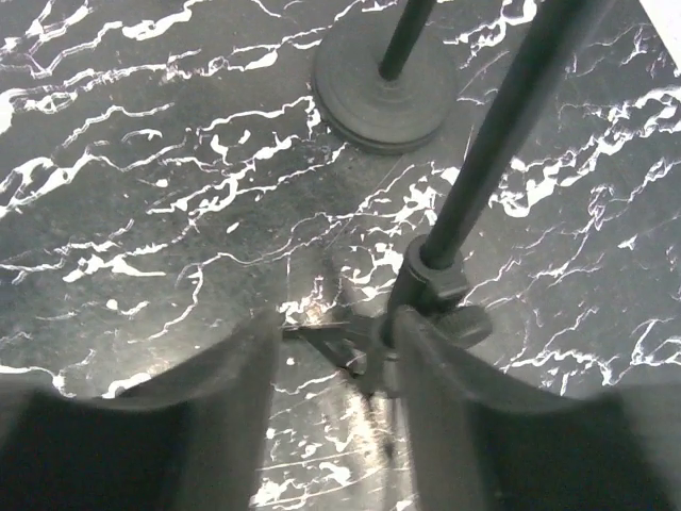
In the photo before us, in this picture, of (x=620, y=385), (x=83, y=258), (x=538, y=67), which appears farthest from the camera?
(x=620, y=385)

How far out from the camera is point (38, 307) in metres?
0.275

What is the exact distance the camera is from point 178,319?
28.4 cm

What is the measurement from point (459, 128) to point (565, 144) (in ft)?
0.302

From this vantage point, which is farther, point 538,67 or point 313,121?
point 313,121

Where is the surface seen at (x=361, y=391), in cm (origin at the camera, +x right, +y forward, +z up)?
(1.4, 29.1, -9.2)

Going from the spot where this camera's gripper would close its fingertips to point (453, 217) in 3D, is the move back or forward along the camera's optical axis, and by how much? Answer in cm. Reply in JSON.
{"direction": "back", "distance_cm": 3.6}

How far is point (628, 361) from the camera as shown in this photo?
1.044ft

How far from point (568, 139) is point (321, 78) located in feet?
0.686

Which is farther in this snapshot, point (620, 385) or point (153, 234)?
point (620, 385)

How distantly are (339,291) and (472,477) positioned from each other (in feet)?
0.781

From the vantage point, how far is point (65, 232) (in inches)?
11.19

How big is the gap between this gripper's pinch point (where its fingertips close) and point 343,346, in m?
0.151

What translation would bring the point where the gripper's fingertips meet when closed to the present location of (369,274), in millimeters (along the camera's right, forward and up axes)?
(22, 156, 9)

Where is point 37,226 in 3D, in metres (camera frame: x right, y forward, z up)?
(-0.208, 0.283, 0.023)

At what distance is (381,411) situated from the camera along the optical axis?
291mm

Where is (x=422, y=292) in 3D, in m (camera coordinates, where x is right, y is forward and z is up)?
(0.026, 0.135, -0.010)

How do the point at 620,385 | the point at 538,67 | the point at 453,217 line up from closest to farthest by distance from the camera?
the point at 538,67 → the point at 453,217 → the point at 620,385

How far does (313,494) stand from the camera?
277mm

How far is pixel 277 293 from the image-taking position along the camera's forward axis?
0.295m

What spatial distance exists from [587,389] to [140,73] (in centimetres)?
41.0

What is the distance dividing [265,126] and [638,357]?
0.338 meters

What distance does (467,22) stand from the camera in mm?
349

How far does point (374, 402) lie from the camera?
0.291 m

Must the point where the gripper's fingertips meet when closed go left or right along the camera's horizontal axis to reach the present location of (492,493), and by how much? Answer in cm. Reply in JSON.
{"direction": "right", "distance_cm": 2.4}

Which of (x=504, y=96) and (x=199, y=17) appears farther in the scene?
(x=199, y=17)

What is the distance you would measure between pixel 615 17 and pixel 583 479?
461 mm
